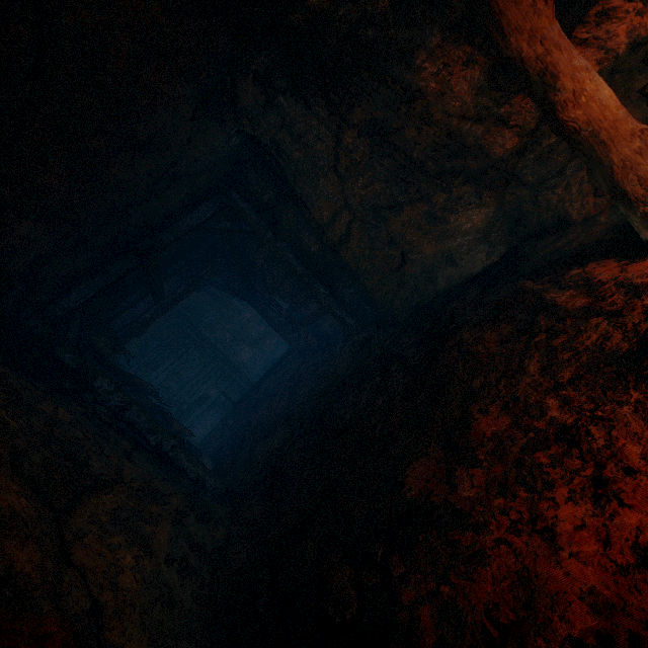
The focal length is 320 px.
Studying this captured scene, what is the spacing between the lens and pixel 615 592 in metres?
1.29

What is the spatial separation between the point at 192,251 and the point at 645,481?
350 inches

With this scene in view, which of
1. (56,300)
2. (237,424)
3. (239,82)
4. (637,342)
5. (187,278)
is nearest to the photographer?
(637,342)

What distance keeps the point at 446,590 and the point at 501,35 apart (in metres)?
3.57

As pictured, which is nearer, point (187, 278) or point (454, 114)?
point (454, 114)

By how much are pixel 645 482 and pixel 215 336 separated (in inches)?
579

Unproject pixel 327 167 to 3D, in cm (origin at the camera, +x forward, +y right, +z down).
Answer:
(522, 6, -252)

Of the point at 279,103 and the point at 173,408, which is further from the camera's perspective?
the point at 173,408

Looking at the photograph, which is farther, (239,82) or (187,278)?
(187,278)

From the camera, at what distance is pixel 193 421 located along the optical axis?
1327 centimetres

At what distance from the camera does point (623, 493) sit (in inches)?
60.7

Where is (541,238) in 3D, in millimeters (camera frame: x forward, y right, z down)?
(4160, 2789, -1099)

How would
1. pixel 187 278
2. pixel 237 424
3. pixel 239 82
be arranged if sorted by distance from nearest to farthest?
pixel 239 82
pixel 187 278
pixel 237 424

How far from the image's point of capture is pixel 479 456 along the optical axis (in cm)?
219

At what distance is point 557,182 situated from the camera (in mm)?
3625

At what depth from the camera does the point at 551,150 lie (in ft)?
11.2

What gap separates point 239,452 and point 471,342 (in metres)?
5.84

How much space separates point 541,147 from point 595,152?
117cm

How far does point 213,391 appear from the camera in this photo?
1388 cm

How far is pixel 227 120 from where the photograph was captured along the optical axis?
5.19 meters

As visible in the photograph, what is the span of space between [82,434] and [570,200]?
6.36 metres

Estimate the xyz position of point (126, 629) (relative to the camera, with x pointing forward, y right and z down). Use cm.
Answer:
(237, -145, 224)

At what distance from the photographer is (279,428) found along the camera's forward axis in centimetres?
622
